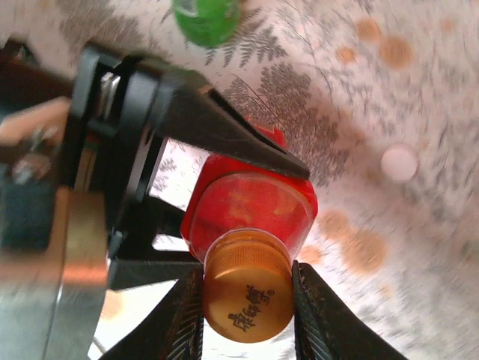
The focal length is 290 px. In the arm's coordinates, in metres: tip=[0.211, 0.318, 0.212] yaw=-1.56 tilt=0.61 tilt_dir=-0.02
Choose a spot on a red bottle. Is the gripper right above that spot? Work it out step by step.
Red bottle: at (250, 217)
Spot straight below the gripper: (241, 243)
Error right in the image ≈ 0.002 m
Error up in the image ≈ 0.021 m
Image right, in the arm's axes = (cos(yaw), sin(yaw)) = (cos(-1.56), sin(-1.56)) = (0.011, -1.000)
Image up, in the arm's axes = (-sin(yaw), cos(yaw)) = (1.000, 0.011)
Move = error right × image right + error up × image up = 0.002 × (0.011, -1.000) + 0.021 × (1.000, 0.011) = (0.021, -0.002) m
New position = tip + move = (0.211, 0.318) + (0.021, -0.002) = (0.232, 0.316) m
Length of the move = √(0.021² + (-0.002)²) = 0.021 m
Lined up (within 0.02 m)? 0.021 ≥ 0.02, so no
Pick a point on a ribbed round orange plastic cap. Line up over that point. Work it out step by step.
Ribbed round orange plastic cap: at (248, 307)
Spot straight below the gripper: (241, 243)
Error right in the image ≈ 0.000 m
Error up in the image ≈ -0.004 m
Image right, in the arm's axes = (cos(yaw), sin(yaw)) = (cos(-1.56), sin(-1.56)) = (0.011, -1.000)
Image up, in the arm's axes = (-sin(yaw), cos(yaw)) = (1.000, 0.011)
Move = error right × image right + error up × image up = 0.000 × (0.011, -1.000) + (-0.004) × (1.000, 0.011) = (-0.004, 0.000) m
New position = tip + move = (0.211, 0.318) + (-0.004, 0.000) = (0.207, 0.318) m
Length of the move = √((-0.004)² + 0.000²) = 0.004 m
Lined up already (within 0.02 m)? 0.004 < 0.02, so yes
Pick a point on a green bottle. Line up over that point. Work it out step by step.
Green bottle: at (206, 22)
Spot straight below the gripper: (241, 243)
Error right in the image ≈ -0.031 m
Error up in the image ≈ 0.212 m
Image right, in the arm's axes = (cos(yaw), sin(yaw)) = (cos(-1.56), sin(-1.56)) = (0.011, -1.000)
Image up, in the arm's axes = (-sin(yaw), cos(yaw)) = (1.000, 0.011)
Move = error right × image right + error up × image up = -0.031 × (0.011, -1.000) + 0.212 × (1.000, 0.011) = (0.212, 0.033) m
New position = tip + move = (0.211, 0.318) + (0.212, 0.033) = (0.423, 0.351) m
Length of the move = √(0.212² + 0.033²) = 0.215 m
Lined up already (within 0.02 m)? 0.215 ≥ 0.02, so no
